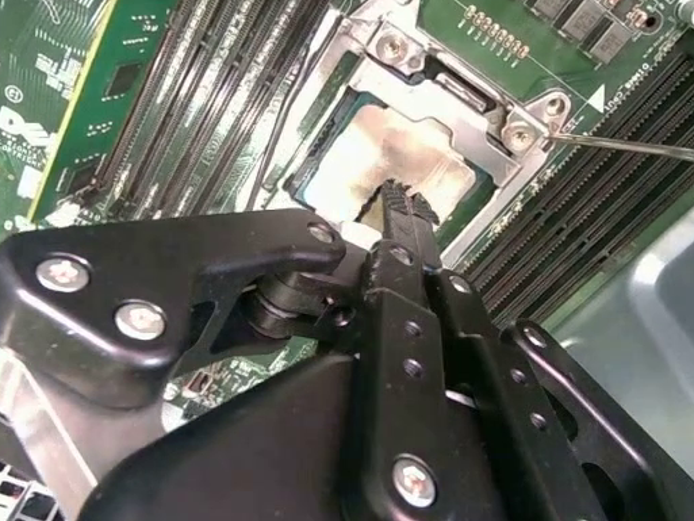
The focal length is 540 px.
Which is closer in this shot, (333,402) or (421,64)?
(333,402)

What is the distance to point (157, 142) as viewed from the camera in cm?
16.7

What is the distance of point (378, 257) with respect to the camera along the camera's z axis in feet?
0.385

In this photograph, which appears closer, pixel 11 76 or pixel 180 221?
pixel 180 221

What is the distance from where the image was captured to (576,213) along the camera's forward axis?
175mm

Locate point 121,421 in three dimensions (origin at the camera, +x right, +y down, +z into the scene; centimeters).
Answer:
(-2.8, 2.0, 6.6)

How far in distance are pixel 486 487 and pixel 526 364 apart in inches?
1.24

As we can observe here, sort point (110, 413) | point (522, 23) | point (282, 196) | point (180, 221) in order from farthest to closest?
point (282, 196), point (522, 23), point (180, 221), point (110, 413)

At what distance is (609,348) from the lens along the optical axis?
0.182 metres

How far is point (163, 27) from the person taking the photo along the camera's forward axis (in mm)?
143

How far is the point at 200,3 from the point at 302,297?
3.54 inches

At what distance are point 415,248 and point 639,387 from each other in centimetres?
9.0

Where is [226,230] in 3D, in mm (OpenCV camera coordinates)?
(-22, -5, 98)

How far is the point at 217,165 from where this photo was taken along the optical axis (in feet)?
0.563

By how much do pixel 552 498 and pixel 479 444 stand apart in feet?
0.053

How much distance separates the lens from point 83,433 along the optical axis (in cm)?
6.3

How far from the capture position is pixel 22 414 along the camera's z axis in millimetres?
68

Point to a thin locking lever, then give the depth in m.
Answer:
[673,149], 0.117 m
